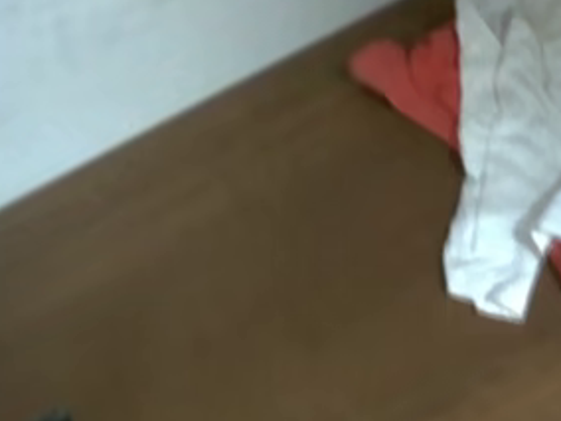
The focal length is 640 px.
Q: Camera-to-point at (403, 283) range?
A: Approx. 535 mm.
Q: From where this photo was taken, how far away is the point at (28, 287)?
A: Approx. 649 mm.
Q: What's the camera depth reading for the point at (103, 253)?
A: Approx. 645 mm.
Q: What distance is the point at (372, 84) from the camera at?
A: Approx. 639 mm.
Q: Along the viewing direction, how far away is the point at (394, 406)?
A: Approx. 485 mm.
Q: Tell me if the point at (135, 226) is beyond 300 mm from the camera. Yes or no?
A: Yes.
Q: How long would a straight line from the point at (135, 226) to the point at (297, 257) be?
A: Approx. 173 mm.
